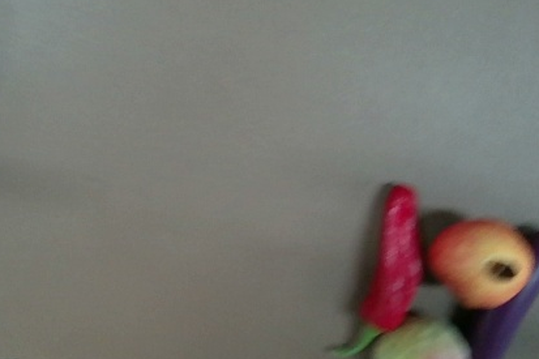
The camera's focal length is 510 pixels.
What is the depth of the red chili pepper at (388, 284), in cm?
48.3
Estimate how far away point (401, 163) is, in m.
0.460
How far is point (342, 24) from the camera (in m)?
0.432
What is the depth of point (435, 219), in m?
0.473
